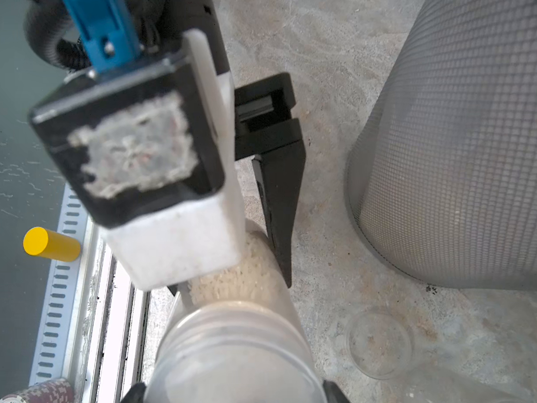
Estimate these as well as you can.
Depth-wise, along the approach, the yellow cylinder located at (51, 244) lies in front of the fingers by 228 millimeters.
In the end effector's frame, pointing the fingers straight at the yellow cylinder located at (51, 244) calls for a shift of 202 millimeters to the left and 79 millimeters down.
